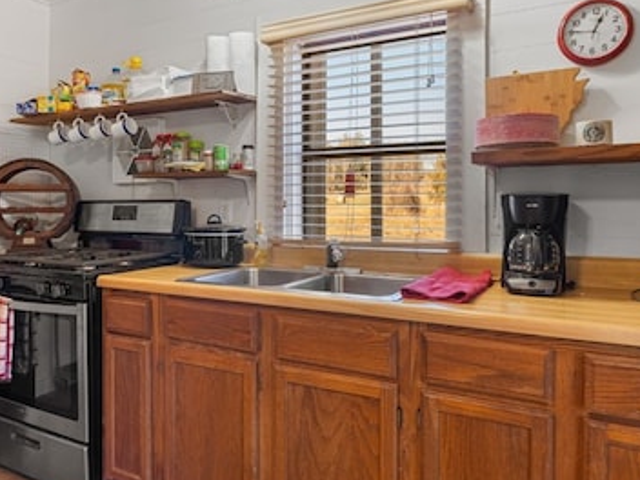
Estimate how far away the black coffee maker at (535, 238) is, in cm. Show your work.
Endpoints: (535, 193), (535, 296)
True size: about 32.8 cm
Apparent size = 296 - 193 = 103 px
Focal length: about 570 px
Depth = focal length * true size / apparent size = 570 * 32.8 / 103 = 181.5 cm
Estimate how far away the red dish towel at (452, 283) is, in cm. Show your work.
Endpoints: (409, 282), (489, 287)
True size: about 24.8 cm
Apparent size = sqrt((489 - 409)^2 + (287 - 282)^2) = 80 px
Depth = focal length * true size / apparent size = 570 * 24.8 / 80 = 176.7 cm
